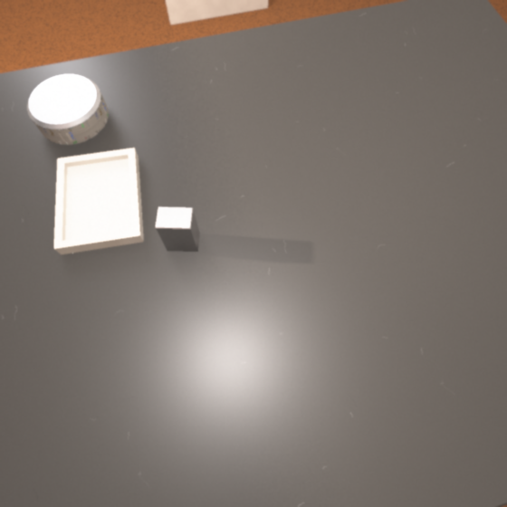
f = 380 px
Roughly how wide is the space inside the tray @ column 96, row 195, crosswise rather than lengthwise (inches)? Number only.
2.8
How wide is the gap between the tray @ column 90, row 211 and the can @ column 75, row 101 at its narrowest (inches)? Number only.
1.1
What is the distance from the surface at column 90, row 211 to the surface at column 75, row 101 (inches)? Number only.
5.4
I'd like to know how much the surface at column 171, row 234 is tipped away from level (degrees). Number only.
90
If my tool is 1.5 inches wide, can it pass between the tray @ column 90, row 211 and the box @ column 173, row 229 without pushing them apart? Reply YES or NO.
NO
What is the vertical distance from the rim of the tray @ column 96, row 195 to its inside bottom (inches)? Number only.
0.3
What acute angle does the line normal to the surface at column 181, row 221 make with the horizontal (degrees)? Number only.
90
